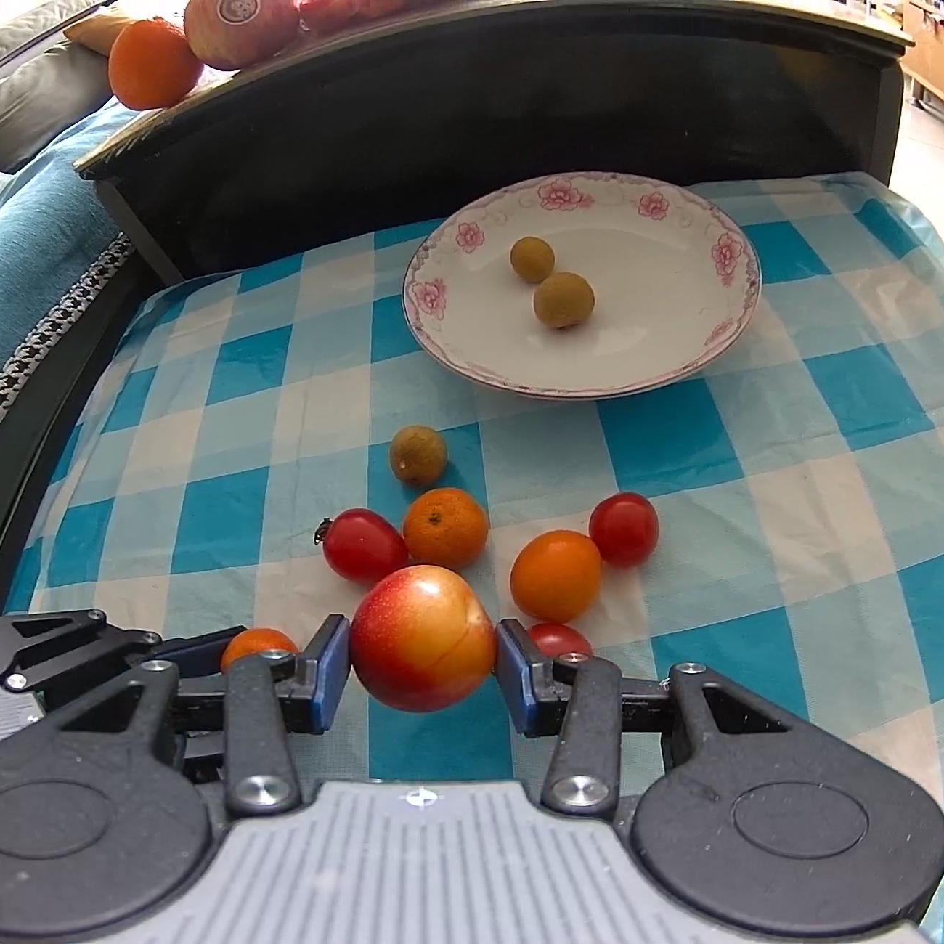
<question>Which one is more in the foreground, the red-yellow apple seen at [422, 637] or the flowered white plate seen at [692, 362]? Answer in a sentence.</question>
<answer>Comparing the red-yellow apple seen at [422, 637] and the flowered white plate seen at [692, 362], the smaller distance from the camera belongs to the red-yellow apple.</answer>
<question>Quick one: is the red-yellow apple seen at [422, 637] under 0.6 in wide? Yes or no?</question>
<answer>No</answer>
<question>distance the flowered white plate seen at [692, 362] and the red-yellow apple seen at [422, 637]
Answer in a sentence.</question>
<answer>The segment joining the flowered white plate seen at [692, 362] and the red-yellow apple seen at [422, 637] has a length of 0.15 m.</answer>
